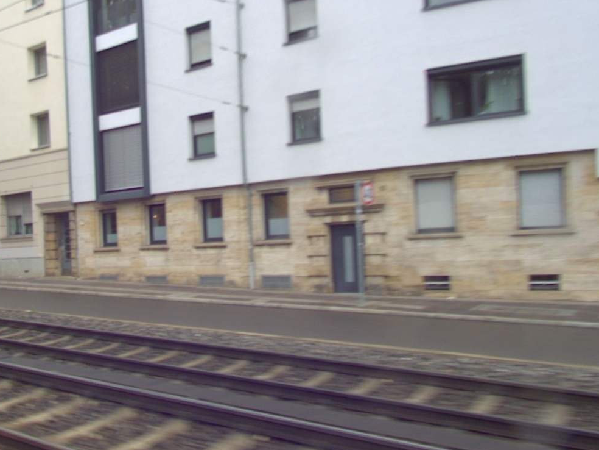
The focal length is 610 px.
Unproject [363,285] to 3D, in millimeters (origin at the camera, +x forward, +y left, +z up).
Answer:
(18791, -1842, -1764)

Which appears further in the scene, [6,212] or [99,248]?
[6,212]

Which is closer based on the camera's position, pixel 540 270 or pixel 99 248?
pixel 540 270

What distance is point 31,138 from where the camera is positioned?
83.0ft

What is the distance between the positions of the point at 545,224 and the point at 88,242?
16.1 m

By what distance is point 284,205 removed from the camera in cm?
2198

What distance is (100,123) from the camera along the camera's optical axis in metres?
23.1

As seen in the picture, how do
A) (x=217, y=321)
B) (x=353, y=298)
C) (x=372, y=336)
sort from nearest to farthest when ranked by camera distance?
(x=372, y=336)
(x=217, y=321)
(x=353, y=298)

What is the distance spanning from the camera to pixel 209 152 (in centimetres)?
2120

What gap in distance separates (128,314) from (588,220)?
38.6 feet

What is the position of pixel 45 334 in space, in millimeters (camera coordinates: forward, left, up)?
(11100, 4894, -2073)

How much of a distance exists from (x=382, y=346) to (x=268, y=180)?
10.1m

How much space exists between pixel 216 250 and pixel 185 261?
4.66ft

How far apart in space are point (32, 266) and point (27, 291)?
12.8 ft

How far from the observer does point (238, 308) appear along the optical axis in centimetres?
1669

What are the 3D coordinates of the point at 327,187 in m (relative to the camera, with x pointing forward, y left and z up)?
(18.84, -0.77, 1.08)

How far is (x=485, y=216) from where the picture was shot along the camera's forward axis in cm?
1744

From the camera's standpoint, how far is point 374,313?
15158 millimetres

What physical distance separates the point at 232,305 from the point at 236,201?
457 cm

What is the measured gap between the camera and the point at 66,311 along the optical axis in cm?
1547

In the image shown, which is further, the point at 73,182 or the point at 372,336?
the point at 73,182

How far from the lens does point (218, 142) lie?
2056 centimetres

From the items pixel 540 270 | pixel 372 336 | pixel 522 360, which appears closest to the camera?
pixel 522 360
